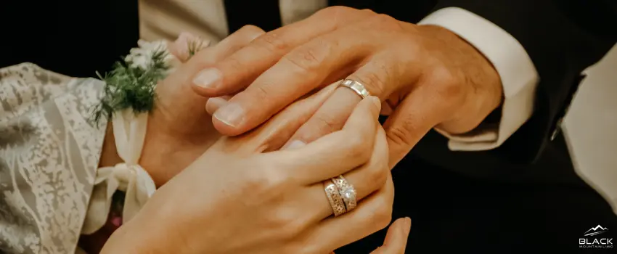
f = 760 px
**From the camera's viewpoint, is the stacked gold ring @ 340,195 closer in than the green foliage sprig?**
yes

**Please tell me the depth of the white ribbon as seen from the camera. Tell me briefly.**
Close to 18.1in.

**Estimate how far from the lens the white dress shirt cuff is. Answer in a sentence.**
That's 18.8in.

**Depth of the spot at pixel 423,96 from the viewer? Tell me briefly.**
17.3in or so.

